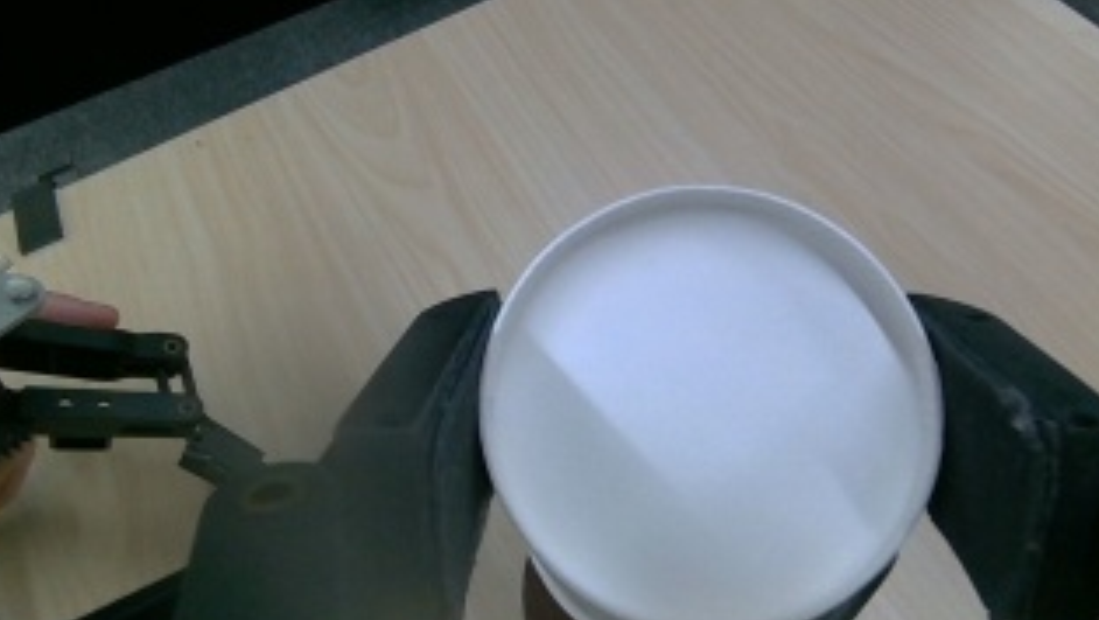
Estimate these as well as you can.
the white paper cup physical width: 0.050 meters
the white paper cup camera depth: 0.085 meters
